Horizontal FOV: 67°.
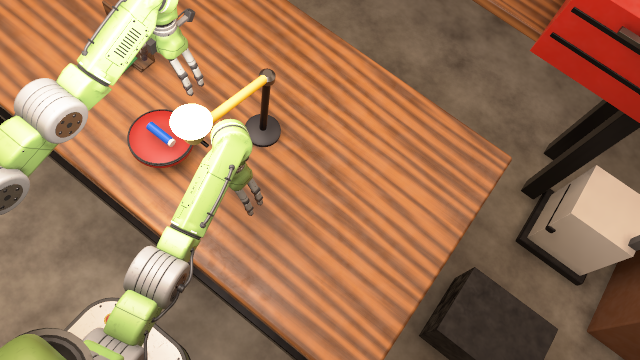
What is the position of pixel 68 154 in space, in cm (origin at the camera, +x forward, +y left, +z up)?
(136.4, 70.5, 7.2)

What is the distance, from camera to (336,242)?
1.376 m

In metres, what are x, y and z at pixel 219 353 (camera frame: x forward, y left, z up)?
(2.001, 0.413, -0.714)

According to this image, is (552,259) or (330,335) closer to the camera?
(330,335)

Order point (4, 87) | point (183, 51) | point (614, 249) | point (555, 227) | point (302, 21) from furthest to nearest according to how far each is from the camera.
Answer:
point (555, 227) > point (614, 249) > point (302, 21) > point (4, 87) > point (183, 51)

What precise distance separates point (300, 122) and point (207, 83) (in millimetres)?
317

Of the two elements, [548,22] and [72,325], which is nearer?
[72,325]

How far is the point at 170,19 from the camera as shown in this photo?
1005mm

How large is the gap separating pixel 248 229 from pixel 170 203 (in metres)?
0.228

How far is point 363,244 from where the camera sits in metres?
1.385

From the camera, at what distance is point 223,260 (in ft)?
4.291

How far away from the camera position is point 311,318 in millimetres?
1280

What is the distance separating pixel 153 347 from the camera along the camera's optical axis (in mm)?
1745

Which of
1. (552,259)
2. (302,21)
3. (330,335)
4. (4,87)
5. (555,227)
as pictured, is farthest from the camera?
(552,259)

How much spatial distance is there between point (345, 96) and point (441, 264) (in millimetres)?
608

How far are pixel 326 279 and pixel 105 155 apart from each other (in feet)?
2.345

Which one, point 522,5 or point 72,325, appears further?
point 522,5

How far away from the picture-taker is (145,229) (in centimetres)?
185.3

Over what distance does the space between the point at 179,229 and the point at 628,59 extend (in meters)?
1.508

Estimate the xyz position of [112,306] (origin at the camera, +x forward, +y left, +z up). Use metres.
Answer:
(1.780, 0.759, -0.463)

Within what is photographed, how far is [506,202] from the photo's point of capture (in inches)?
98.22

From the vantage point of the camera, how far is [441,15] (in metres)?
2.962

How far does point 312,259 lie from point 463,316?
0.949 metres
